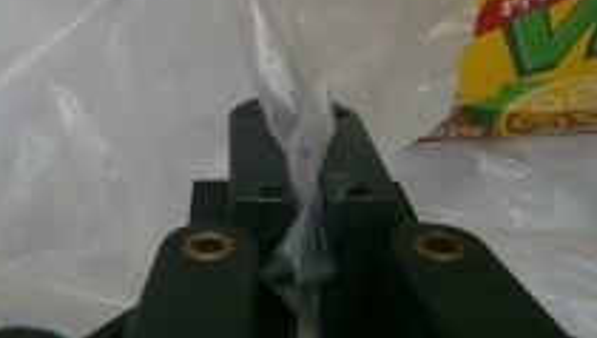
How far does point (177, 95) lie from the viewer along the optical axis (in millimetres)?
162

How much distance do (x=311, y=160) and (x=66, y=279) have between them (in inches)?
3.57

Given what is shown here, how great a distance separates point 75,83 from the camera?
165 mm

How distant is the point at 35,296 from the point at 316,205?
3.86 inches

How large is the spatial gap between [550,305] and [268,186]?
0.105 metres

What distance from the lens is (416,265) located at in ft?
0.238

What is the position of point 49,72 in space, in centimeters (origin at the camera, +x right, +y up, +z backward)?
(-7.1, 2.7, -16.7)

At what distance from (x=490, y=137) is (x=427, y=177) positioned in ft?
0.072

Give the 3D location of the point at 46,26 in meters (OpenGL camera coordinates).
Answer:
(-0.074, 0.042, -0.171)

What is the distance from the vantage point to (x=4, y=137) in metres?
0.163

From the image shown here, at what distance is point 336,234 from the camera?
81 mm

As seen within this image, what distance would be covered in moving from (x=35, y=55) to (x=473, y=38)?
0.121m

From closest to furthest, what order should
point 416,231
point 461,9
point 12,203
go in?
point 416,231, point 461,9, point 12,203

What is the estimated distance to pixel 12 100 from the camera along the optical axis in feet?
0.543

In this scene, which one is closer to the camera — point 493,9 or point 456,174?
point 493,9

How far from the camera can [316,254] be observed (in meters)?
0.083

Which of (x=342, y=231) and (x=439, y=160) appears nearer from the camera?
(x=342, y=231)

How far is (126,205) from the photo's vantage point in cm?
15.8

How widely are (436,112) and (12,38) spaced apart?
12.2cm

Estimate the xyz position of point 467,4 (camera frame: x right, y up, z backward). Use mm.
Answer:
(33, 32, -122)

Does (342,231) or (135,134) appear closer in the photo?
(342,231)

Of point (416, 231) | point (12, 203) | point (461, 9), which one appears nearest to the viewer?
point (416, 231)

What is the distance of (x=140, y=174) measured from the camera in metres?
0.159
